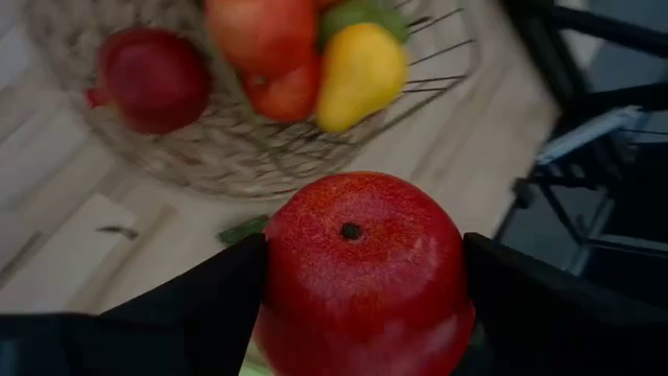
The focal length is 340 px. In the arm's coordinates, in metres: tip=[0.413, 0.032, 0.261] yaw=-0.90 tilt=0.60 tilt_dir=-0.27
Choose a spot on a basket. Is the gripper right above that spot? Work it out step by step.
Basket: pixel (237, 156)
Where the gripper would land: (367, 250)
Gap right in the picture ≈ 0.014 m (measured in the arm's xy plane; from this camera angle, the point appears left of the landing spot)
Gap up in the picture ≈ 0.053 m
Picture right, in the arm's axes = (cos(yaw), sin(yaw)) = (cos(-0.90), sin(-0.90)) = (0.622, -0.783)
Picture up, in the arm's axes = (-sin(yaw), cos(yaw)) = (0.783, 0.622)
Move = gap right · picture right + gap up · picture up = 0.014 · (0.622, -0.783) + 0.053 · (0.783, 0.622) = (0.050, 0.022) m
Target = tip + move = (0.413, 0.032) + (0.050, 0.022) = (0.463, 0.054) m
Length of the move = √(0.050² + 0.022²) = 0.055 m
Lined up (within 0.02 m)? 0.055 ≥ 0.02, so no
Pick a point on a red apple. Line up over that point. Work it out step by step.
Red apple: pixel (367, 313)
Where the gripper would land: (367, 250)
Gap right in the picture ≈ -0.010 m
Gap up in the picture ≈ -0.014 m
Picture right, in the arm's axes = (cos(yaw), sin(yaw)) = (cos(-0.90), sin(-0.90)) = (0.622, -0.783)
Picture up, in the arm's axes = (-sin(yaw), cos(yaw)) = (0.783, 0.622)
Move = gap right · picture right + gap up · picture up = -0.010 · (0.622, -0.783) + (-0.014) · (0.783, 0.622) = (-0.017, -0.001) m
Target = tip + move = (0.413, 0.032) + (-0.017, -0.001) = (0.396, 0.031) m
Length of the move = √((-0.017)² + (-0.001)²) = 0.017 m
Lined up before the move (within 0.02 m)? 0.017 < 0.02, so yes
